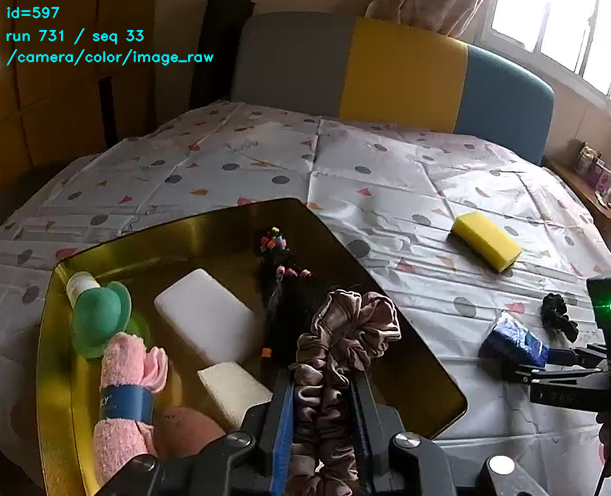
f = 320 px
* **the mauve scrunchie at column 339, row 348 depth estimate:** 4.6 inches
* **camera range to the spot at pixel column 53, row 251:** 13.0 inches
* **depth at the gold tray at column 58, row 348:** 7.8 inches
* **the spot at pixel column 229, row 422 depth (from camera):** 6.6 inches
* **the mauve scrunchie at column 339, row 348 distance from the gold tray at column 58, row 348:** 9.7 inches
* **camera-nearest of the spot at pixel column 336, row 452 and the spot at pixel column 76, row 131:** the spot at pixel column 336, row 452
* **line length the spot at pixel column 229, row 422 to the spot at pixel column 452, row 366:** 7.9 inches
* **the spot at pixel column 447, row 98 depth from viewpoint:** 34.2 inches
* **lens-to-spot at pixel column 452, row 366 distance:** 9.9 inches
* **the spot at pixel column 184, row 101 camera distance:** 50.6 inches
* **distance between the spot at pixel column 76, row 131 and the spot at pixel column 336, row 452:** 47.0 inches
